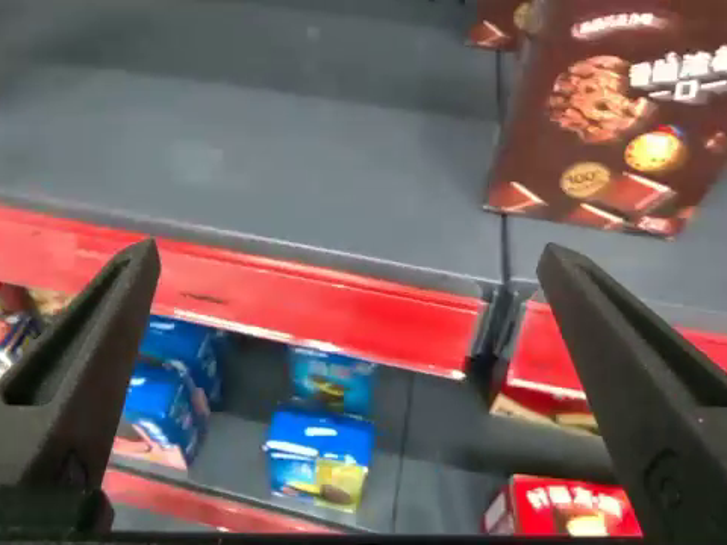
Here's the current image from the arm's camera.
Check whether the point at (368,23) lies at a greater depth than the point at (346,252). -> Yes.
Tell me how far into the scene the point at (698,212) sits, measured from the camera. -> 0.265 m.
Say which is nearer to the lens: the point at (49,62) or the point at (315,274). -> The point at (315,274).
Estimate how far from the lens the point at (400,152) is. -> 0.286 m.
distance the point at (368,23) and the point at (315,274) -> 0.264 m.
